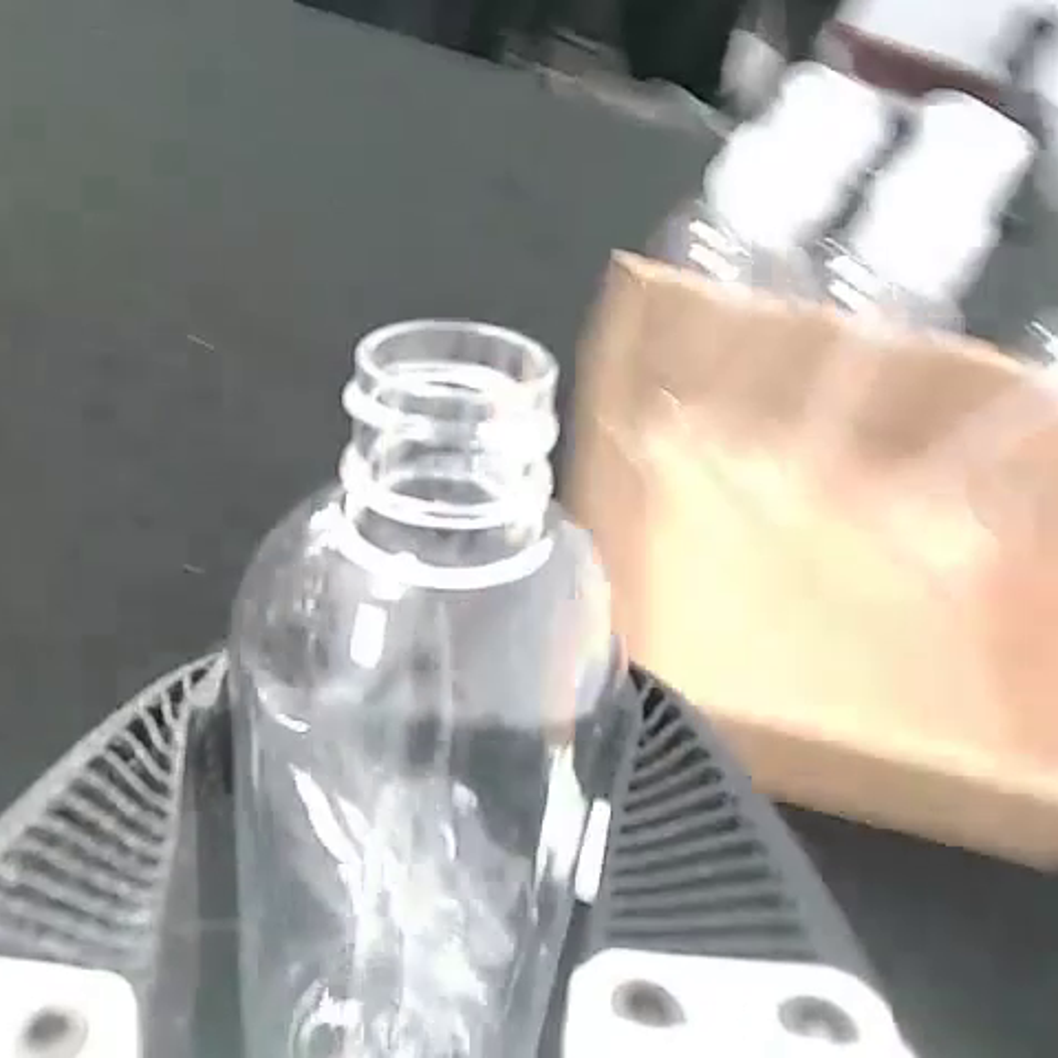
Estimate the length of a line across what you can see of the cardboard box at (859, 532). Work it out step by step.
Actual size ≈ 15.9 cm
Edge pixels: (792, 800), (910, 334)
Apparent size = √((910 - 792)² + (800 - 334)²) = 481 px
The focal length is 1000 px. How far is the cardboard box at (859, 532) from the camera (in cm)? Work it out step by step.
Distance = focal length × actual size / apparent size = 1000 × 15.9 / 481 = 33.1 cm
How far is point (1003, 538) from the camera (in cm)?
34.4
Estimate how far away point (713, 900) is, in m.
0.087
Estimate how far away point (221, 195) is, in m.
0.411
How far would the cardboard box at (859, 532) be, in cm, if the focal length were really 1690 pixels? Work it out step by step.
Distance = focal length × actual size / apparent size = 1690 × 15.9 / 481 = 55.9 cm
